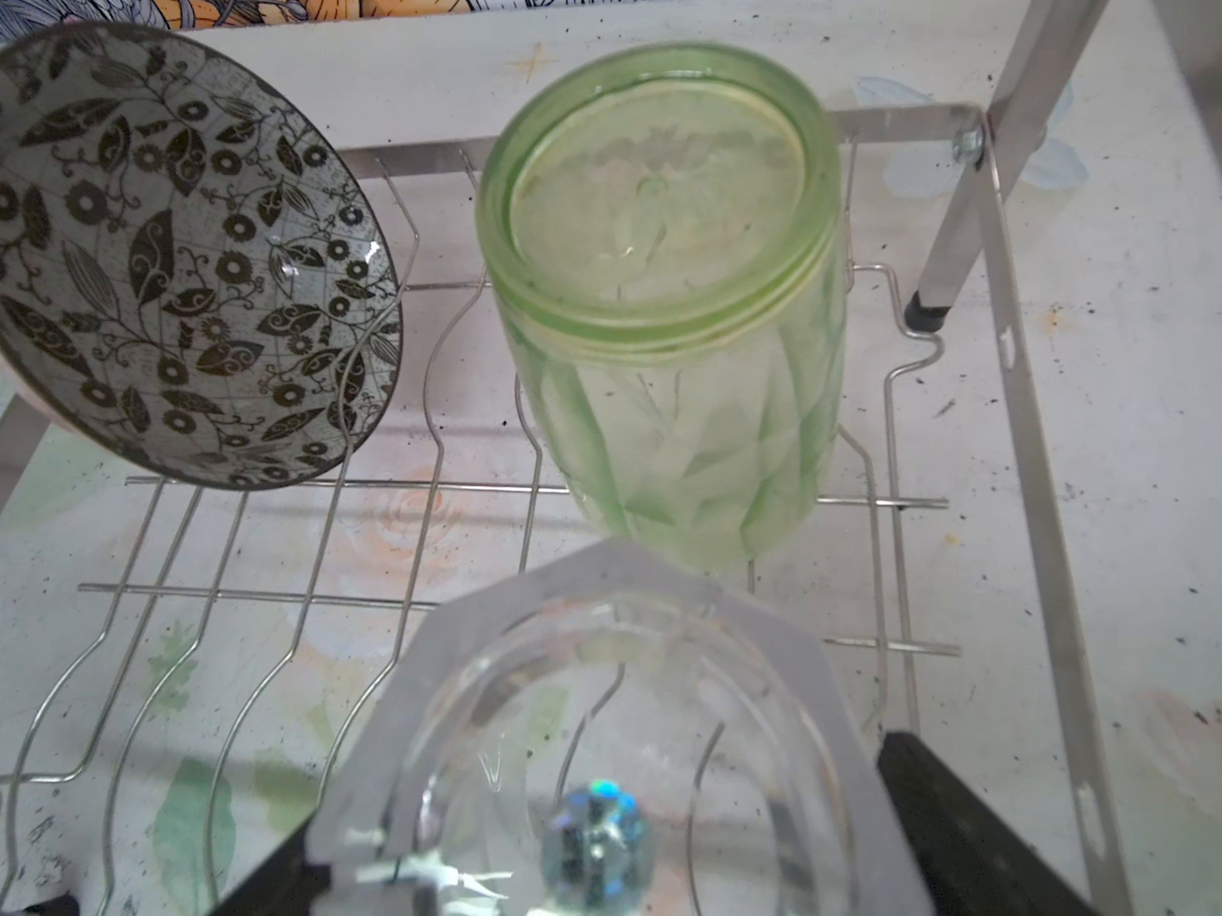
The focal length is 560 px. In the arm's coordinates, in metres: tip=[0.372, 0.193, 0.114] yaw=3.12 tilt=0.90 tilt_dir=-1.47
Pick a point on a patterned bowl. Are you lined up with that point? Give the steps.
Patterned bowl: at (167, 264)
Going straight down, the gripper lands at: (693, 740)
Error right in the image ≈ -0.162 m
Error up in the image ≈ 0.137 m
Image right, in the arm's axes = (cos(yaw), sin(yaw)) = (cos(3.12), sin(3.12)) = (-1.000, 0.022)
Image up, in the arm's axes = (-sin(yaw), cos(yaw)) = (-0.022, -1.000)
Move = error right * image right + error up * image up = -0.162 * (-1.000, 0.022) + 0.137 * (-0.022, -1.000) = (0.159, -0.141) m
New position = tip + move = (0.372, 0.193) + (0.159, -0.141) = (0.531, 0.052) m
Length of the move = sqrt(0.159^2 + (-0.141)^2) = 0.213 m
Lined up (within 0.02 m)? 0.213 >= 0.02, so no
